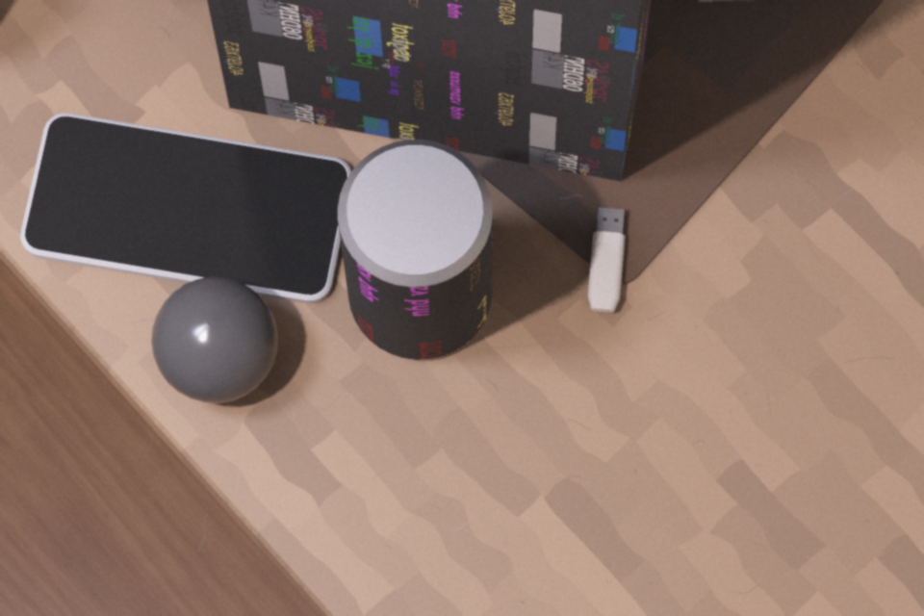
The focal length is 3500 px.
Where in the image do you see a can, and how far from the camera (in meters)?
[417, 248], 1.484 meters

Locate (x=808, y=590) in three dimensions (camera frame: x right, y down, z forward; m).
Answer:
(0.154, 0.126, 1.564)

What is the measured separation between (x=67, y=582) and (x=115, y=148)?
91.9cm

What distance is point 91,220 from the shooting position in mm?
1608

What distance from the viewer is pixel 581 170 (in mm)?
1613

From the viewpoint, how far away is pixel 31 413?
99.41 inches

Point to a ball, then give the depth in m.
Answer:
(215, 340), 1.542 m

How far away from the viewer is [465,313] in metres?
1.547

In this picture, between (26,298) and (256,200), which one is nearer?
(256,200)

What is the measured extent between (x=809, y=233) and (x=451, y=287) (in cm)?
20.2

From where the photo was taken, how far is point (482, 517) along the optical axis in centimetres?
157.5

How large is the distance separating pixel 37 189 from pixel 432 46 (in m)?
0.223

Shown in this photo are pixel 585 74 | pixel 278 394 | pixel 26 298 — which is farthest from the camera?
pixel 26 298

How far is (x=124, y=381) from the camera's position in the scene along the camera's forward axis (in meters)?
1.594

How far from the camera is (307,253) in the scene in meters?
1.603

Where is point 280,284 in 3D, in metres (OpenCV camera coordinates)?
(-0.083, -0.011, 1.599)

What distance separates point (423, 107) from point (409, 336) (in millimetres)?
105

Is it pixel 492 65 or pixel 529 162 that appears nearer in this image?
pixel 492 65

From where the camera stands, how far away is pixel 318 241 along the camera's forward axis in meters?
1.605
